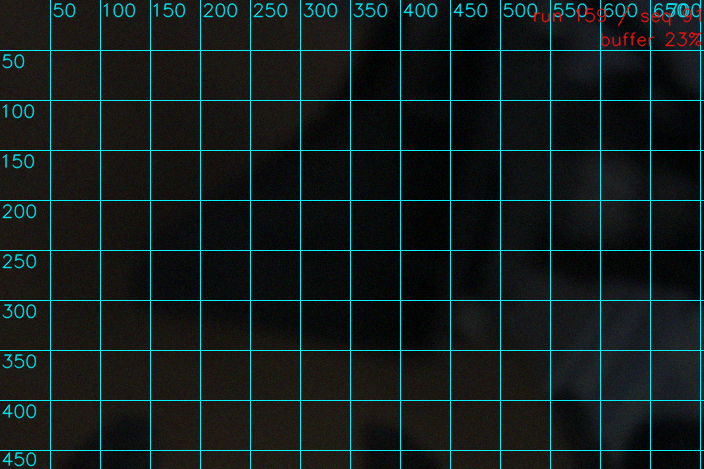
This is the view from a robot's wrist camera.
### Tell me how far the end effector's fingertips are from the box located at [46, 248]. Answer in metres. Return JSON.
{"value_m": 0.140}

